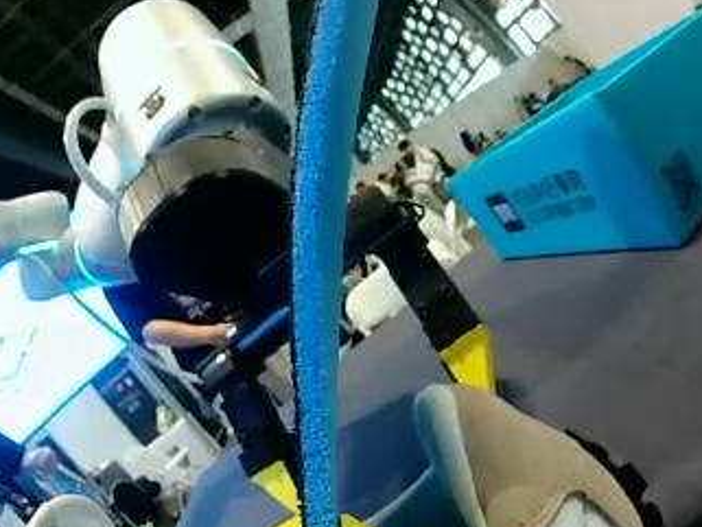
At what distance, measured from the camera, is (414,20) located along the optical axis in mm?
7297

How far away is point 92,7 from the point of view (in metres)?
4.06

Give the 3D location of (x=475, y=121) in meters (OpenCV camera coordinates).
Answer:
(2.036, -2.394, 7.180)

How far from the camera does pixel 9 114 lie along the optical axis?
13.844 ft

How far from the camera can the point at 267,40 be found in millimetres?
6403

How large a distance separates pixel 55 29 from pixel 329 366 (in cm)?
575.0

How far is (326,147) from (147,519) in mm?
3689

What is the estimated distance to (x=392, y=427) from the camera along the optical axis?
0.42 m

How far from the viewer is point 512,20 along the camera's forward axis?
20.737ft

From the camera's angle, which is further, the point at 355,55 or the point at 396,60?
the point at 396,60

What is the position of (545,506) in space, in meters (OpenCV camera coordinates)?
(0.043, 0.050, 0.083)

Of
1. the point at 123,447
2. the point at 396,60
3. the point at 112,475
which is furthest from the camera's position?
the point at 396,60

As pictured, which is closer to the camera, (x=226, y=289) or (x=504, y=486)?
(x=504, y=486)

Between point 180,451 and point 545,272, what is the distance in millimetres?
4170

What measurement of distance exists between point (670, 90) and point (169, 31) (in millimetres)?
396

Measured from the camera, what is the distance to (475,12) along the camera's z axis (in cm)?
666.7

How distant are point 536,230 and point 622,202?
0.17 m

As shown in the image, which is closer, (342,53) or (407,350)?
(342,53)

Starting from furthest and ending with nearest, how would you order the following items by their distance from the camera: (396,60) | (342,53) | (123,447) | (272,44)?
(396,60)
(272,44)
(123,447)
(342,53)

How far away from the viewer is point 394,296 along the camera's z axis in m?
1.63

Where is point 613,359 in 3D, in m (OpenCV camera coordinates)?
(0.174, 0.056, 0.264)

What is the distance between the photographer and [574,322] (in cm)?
34.7

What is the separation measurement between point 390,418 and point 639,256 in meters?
0.29
